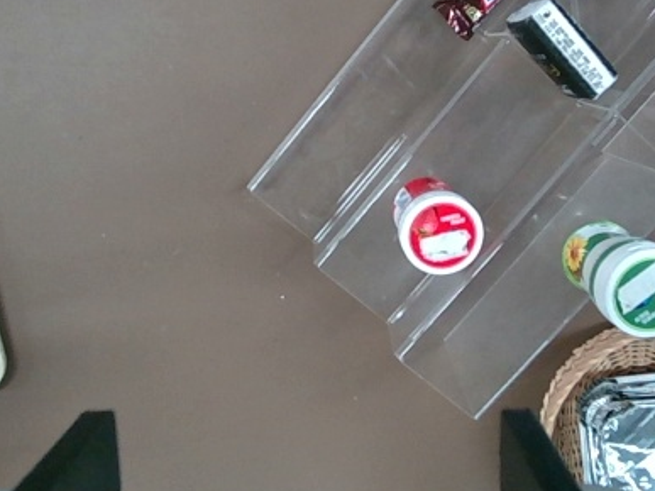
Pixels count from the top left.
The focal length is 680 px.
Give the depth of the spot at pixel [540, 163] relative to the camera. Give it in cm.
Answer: roughly 59.3 centimeters
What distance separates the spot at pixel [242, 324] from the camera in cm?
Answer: roughly 64.6 centimeters
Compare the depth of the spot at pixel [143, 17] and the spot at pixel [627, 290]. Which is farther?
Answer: the spot at pixel [143, 17]
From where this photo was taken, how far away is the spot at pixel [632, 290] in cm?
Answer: roughly 37.4 centimeters
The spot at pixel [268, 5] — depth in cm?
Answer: roughly 56.8 centimeters
